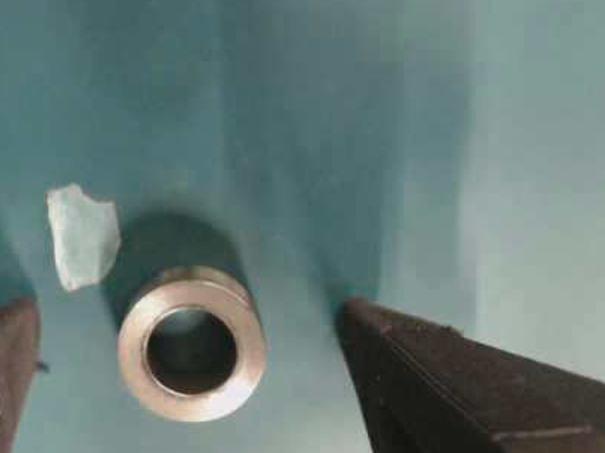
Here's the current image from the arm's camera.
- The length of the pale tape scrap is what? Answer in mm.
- about 18mm
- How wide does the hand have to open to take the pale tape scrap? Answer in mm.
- about 12mm
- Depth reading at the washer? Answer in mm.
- about 170mm
